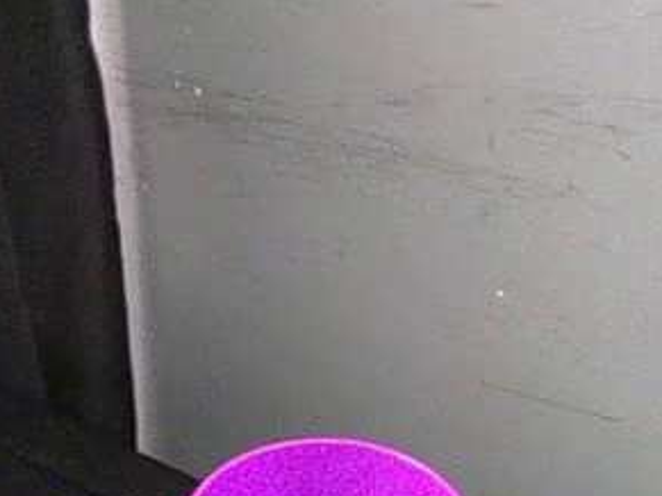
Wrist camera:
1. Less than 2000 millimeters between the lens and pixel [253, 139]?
yes
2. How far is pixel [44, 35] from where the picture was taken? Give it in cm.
84.5 centimeters
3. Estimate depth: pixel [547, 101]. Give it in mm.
681 millimeters
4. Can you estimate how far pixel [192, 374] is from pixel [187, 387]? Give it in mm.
23 millimeters
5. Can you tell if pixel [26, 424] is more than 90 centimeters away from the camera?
no
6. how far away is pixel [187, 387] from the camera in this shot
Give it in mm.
1021 millimeters
